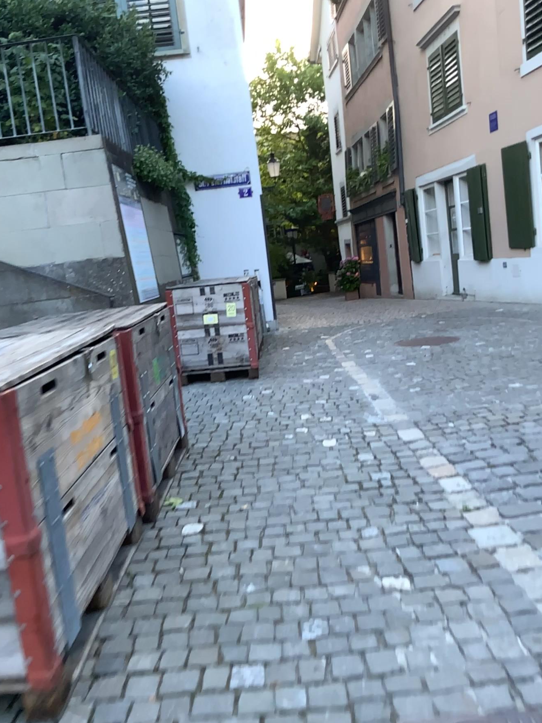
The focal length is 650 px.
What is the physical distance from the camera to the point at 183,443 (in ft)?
13.9

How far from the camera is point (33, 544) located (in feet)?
5.69

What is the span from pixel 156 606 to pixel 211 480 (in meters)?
1.27

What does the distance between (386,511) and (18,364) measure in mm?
1776

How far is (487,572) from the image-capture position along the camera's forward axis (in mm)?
2361

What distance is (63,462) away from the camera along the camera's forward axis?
2044 millimetres

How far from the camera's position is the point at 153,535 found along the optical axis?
2.95 metres

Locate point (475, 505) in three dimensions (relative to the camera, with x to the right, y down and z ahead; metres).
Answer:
(0.91, 0.64, 2.91)

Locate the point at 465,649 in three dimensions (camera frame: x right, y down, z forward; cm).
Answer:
(58, 85, 195)

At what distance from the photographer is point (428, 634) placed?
204 cm

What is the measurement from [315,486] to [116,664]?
1534 millimetres

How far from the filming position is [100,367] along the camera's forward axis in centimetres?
248

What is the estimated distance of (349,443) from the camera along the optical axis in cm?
399

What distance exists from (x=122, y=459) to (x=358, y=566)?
108 centimetres

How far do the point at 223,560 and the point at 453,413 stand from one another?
2260 mm

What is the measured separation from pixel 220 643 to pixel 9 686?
0.64 meters

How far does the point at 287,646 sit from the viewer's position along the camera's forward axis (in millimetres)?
2068

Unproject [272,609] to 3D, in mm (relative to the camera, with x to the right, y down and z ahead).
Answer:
(5, 860, 2275)
